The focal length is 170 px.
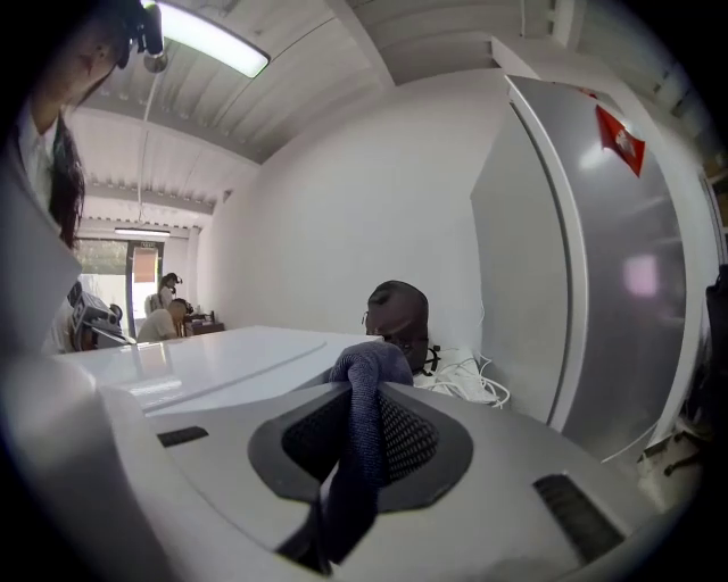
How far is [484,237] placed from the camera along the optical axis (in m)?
0.581

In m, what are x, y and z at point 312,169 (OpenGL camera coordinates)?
(-0.445, 0.995, -1.182)

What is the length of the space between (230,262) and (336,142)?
5.839ft

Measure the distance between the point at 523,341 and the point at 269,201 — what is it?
6.599ft

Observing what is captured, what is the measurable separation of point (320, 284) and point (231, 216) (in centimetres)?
187.5

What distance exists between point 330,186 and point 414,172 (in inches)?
23.48

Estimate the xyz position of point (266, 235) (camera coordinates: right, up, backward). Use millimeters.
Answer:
(-936, 528, -1423)

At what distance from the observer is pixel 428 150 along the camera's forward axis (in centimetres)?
79.1

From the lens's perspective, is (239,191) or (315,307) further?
(239,191)

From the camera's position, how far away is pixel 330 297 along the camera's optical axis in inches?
43.29

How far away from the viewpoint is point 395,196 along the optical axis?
35.04 inches

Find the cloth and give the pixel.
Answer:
(362,381)

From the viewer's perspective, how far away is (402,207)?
2.874 ft

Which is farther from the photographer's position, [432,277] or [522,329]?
[432,277]

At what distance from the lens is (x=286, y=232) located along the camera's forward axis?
1.298 metres

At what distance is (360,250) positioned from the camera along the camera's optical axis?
3.267 ft

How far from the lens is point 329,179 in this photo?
1.101m

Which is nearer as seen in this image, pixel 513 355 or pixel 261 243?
pixel 513 355
